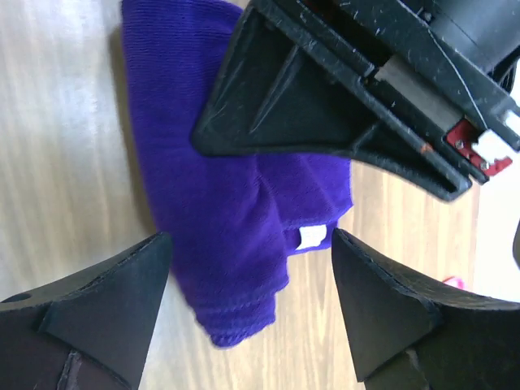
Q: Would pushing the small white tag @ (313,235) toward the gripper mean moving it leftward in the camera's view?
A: yes
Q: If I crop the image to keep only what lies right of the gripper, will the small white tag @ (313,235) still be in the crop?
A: yes
